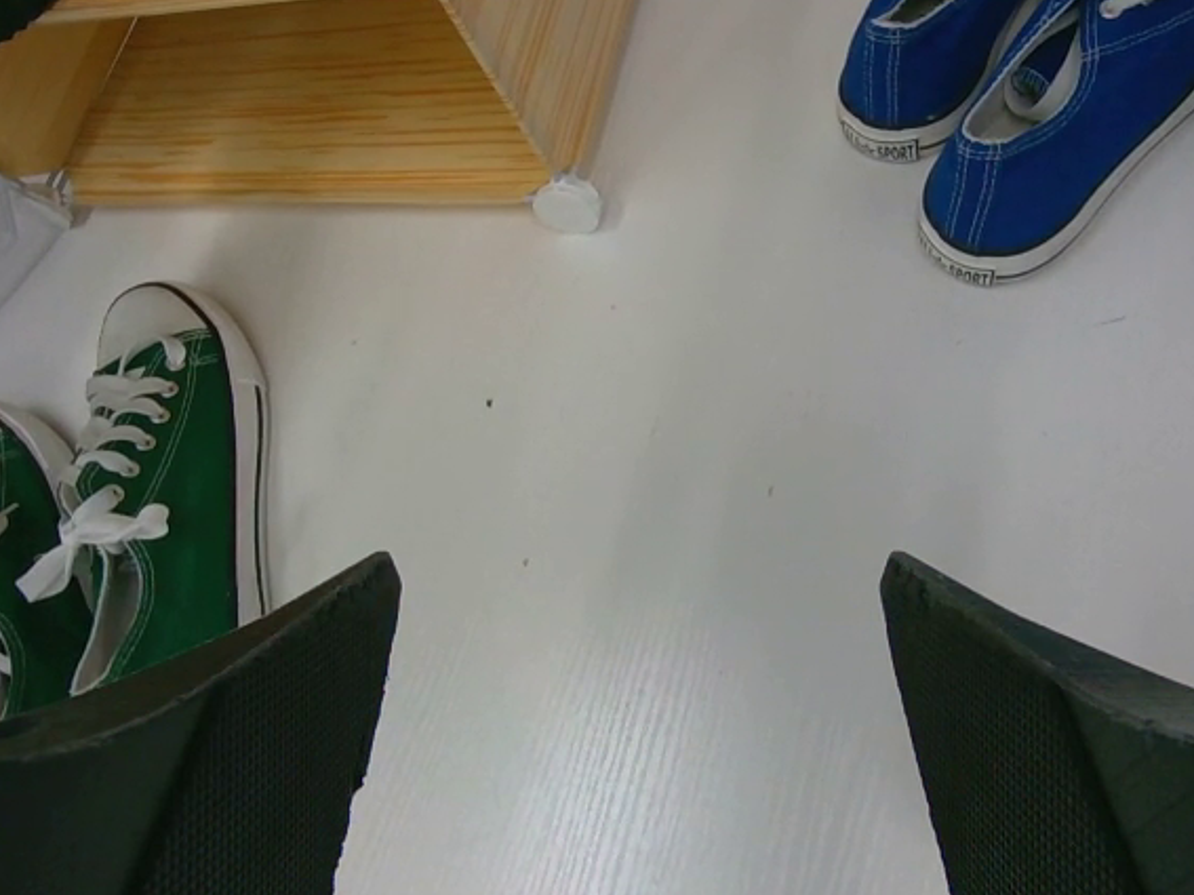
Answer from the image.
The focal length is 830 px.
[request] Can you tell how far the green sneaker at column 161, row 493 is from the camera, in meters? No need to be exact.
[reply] Around 0.40 meters
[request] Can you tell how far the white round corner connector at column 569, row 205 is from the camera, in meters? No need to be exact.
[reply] Around 0.43 meters
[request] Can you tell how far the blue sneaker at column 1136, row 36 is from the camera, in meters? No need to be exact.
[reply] Around 0.34 meters
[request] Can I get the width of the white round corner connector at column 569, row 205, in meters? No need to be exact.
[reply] Around 0.04 meters
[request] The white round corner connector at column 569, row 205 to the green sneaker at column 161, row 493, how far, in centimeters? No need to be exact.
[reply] Around 25 centimeters
